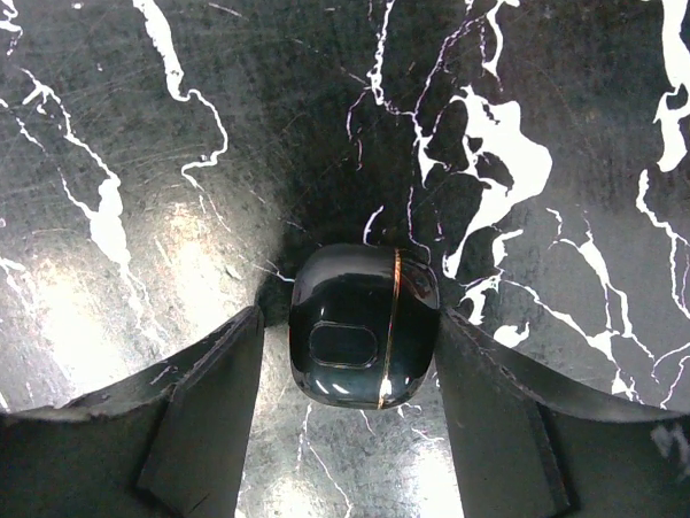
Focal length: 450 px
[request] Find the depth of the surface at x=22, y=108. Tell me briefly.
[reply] 133 mm.
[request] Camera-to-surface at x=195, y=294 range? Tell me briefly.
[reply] Roughly 151 mm.
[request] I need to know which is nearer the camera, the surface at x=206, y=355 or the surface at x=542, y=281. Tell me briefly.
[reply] The surface at x=206, y=355 is nearer the lens.
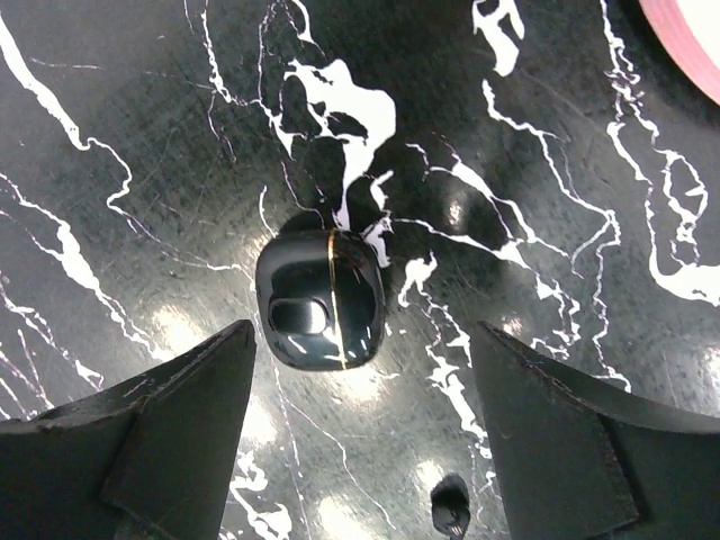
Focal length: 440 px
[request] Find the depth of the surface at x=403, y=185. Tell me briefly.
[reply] 155 mm.
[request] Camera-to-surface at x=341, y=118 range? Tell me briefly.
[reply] Roughly 149 mm.
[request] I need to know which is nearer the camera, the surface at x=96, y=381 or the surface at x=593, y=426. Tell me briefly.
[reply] The surface at x=593, y=426 is nearer the lens.
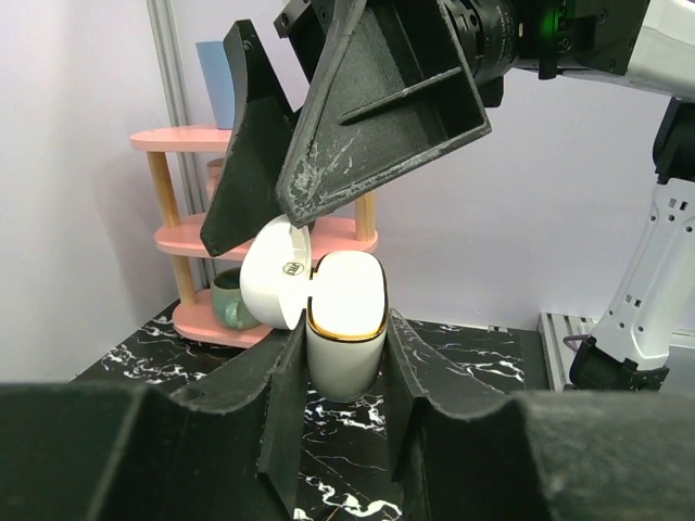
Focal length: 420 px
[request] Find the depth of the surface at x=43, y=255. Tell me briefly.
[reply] 624 mm.
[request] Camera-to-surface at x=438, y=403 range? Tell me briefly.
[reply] Roughly 69 mm.
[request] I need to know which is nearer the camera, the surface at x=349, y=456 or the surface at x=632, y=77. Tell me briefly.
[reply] The surface at x=632, y=77 is nearer the lens.
